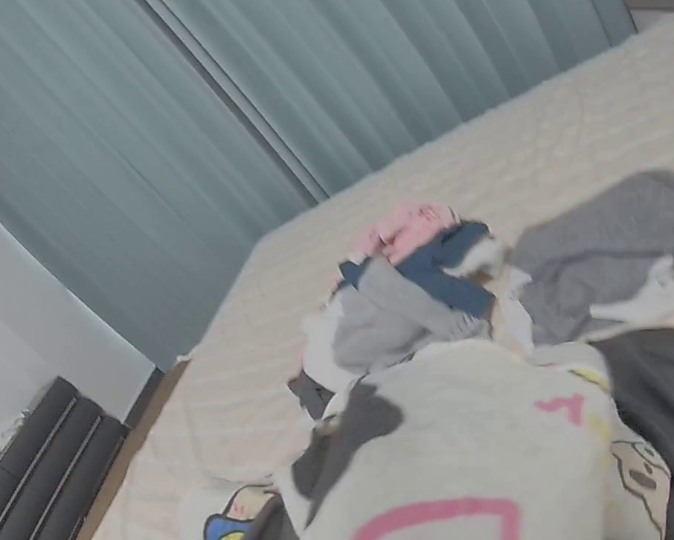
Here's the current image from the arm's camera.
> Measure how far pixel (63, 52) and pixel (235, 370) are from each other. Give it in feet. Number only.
5.0
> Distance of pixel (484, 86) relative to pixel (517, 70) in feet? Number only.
0.4
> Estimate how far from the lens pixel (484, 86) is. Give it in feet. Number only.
4.1
